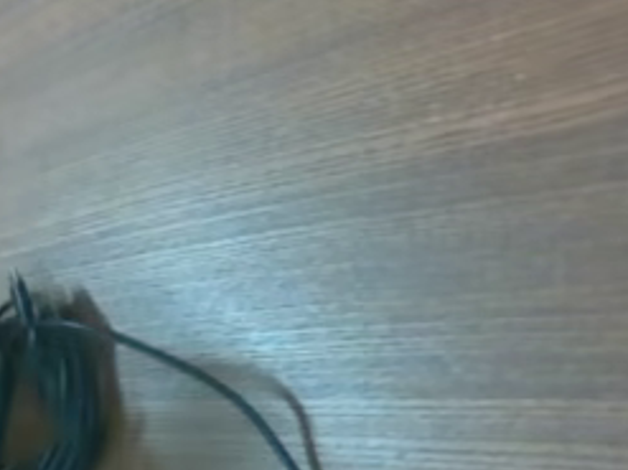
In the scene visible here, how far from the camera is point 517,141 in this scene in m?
0.276

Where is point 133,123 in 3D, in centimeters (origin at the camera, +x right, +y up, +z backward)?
(-8.4, 5.2, -37.8)

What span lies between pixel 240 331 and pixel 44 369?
0.104 meters

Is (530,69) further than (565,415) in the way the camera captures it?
Yes

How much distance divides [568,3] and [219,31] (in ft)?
0.482

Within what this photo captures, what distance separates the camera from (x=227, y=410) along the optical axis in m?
0.307

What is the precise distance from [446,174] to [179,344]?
0.406 ft

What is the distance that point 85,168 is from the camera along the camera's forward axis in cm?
38.8

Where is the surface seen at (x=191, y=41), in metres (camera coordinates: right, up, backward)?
(-0.056, 0.086, -0.371)

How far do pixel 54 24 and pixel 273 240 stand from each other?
204 millimetres

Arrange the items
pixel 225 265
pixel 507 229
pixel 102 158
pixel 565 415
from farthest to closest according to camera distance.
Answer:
pixel 102 158 → pixel 225 265 → pixel 507 229 → pixel 565 415

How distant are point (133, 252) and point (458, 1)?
0.165 m

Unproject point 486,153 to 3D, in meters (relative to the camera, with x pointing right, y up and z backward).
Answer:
(0.054, 0.026, -0.280)

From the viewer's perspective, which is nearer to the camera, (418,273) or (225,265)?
(418,273)

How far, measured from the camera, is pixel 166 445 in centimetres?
31.7

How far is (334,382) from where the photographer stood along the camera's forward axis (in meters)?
0.286

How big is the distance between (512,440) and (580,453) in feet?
0.063

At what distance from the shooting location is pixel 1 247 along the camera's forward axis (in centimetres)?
40.7

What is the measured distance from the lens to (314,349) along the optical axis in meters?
0.294

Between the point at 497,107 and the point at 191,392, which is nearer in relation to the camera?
the point at 497,107

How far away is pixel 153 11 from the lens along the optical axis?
39.1 cm

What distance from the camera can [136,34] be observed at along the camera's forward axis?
1.292 ft

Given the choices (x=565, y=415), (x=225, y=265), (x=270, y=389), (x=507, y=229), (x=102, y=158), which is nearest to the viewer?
(x=565, y=415)
